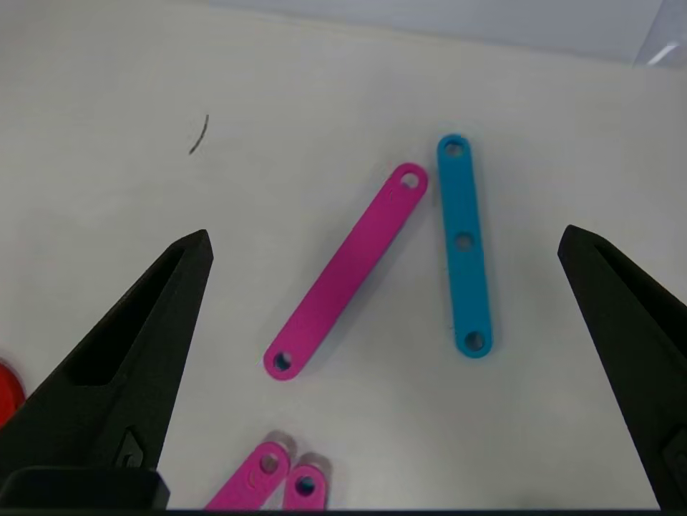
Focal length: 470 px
To list the pink strip near (306, 328) after the blue strip near (456, 163) when naming things across the image from one edge to the other, which edge, right or left, do you begin at? Answer: Right
If you packed items into a bag while scanning the picture left to right, would the blue strip near (456, 163) go in after the pink strip near (306, 328)? Answer: Yes
